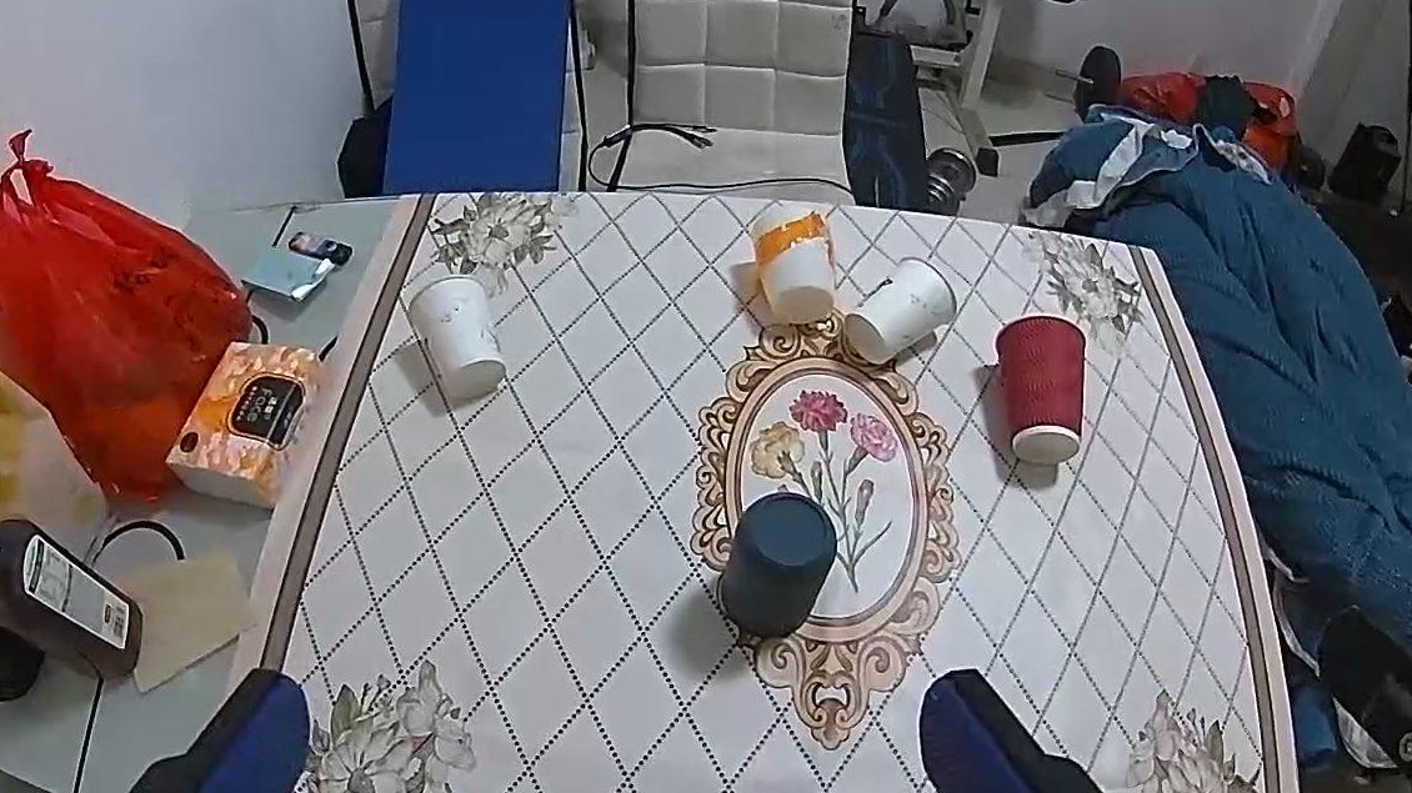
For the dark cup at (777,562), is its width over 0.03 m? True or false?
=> true
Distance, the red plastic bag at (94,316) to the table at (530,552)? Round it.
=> approximately 0.42 m
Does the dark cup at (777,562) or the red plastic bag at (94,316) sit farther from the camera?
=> the red plastic bag
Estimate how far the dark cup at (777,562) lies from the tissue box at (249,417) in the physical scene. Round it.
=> approximately 0.44 m
